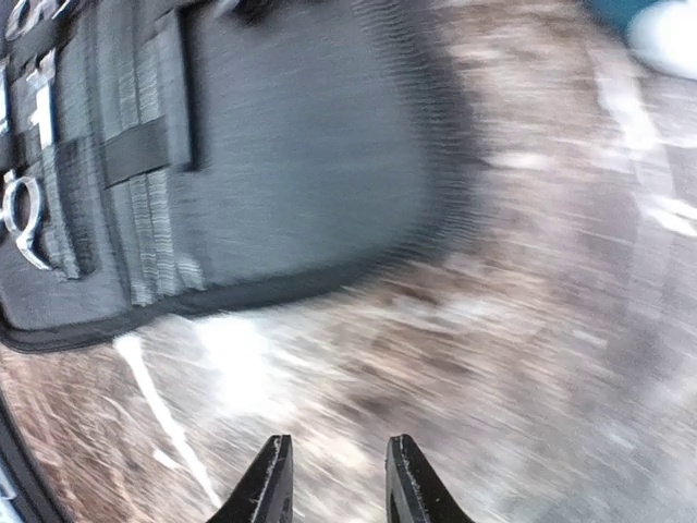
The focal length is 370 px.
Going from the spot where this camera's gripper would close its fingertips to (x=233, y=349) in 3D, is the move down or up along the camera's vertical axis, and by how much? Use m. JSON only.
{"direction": "up", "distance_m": 0.021}

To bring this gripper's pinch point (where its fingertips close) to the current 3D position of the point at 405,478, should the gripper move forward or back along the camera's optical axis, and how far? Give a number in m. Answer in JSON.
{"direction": "back", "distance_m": 0.022}

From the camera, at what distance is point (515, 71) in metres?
0.108

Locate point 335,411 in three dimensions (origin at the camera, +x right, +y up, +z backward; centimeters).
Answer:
(-0.1, -5.3, -12.5)

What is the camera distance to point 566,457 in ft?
0.395

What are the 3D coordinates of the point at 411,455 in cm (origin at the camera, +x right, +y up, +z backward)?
(1.7, -4.6, -7.9)

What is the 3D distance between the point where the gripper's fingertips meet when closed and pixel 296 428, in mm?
38

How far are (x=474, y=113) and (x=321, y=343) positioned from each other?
9.2 centimetres

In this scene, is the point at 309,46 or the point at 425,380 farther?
the point at 425,380

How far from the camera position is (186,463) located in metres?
0.133

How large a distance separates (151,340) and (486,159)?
136 millimetres

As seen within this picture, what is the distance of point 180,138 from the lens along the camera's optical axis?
0.359ft

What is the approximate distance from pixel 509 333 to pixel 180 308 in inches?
4.37

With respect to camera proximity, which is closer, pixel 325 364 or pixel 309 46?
pixel 309 46

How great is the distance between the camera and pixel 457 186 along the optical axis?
114 mm

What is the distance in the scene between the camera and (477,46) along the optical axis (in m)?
0.109

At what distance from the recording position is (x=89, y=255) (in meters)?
0.119

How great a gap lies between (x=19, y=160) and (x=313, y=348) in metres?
0.148

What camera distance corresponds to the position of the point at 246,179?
10.6 cm

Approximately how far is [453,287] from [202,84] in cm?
10.4

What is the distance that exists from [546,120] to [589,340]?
0.267 ft

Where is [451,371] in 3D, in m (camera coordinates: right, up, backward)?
(0.039, -0.037, -0.121)

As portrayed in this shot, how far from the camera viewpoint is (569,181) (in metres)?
0.111

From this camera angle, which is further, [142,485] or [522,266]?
[142,485]

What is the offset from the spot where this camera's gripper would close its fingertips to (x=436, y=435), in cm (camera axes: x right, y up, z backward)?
(3.5, -1.1, -3.0)
